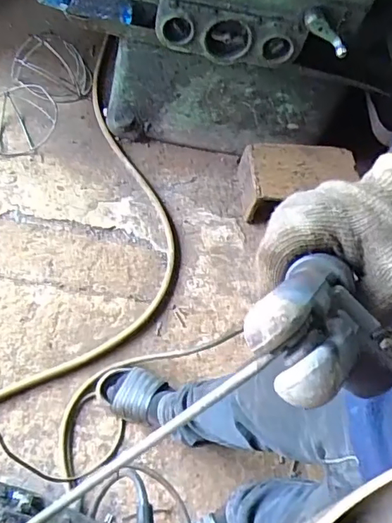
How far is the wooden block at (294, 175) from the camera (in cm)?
136.5
